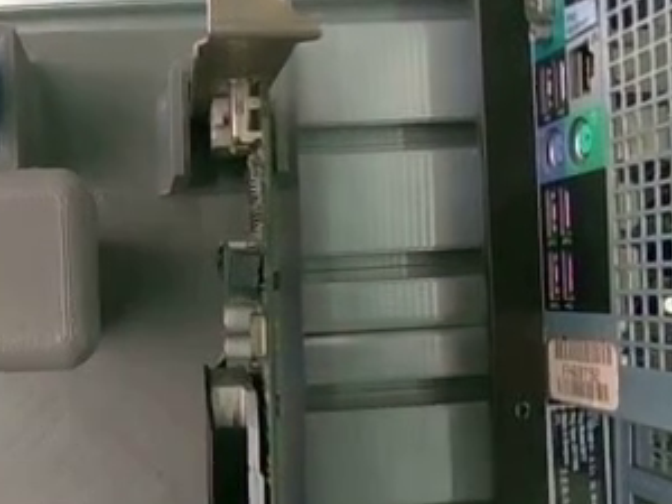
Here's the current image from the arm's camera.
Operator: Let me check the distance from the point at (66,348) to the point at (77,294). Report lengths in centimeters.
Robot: approx. 0.8 cm
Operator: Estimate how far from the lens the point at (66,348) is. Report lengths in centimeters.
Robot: approx. 12.1 cm
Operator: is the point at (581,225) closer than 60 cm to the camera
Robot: yes
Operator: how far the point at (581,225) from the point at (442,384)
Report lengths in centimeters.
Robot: approx. 6.6 cm
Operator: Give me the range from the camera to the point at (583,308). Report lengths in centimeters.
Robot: approx. 24.9 cm
